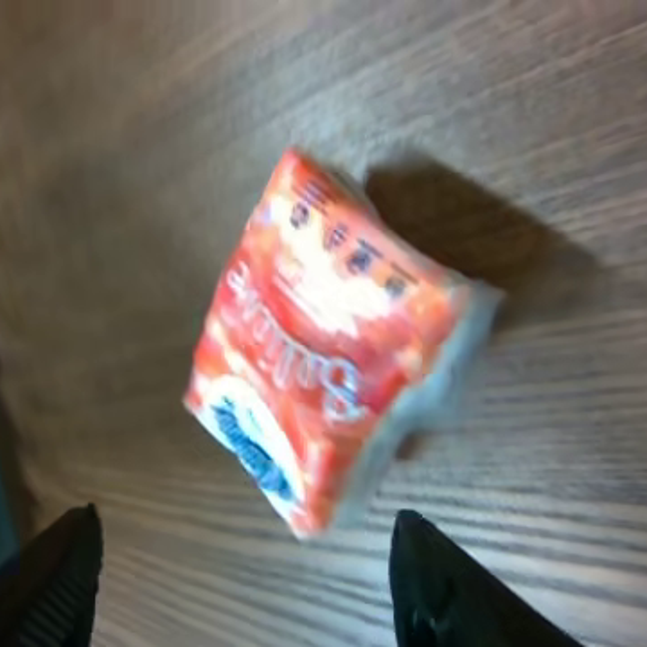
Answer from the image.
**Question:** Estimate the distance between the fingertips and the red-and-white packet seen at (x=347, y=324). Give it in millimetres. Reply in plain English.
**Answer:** That's about 42 mm.

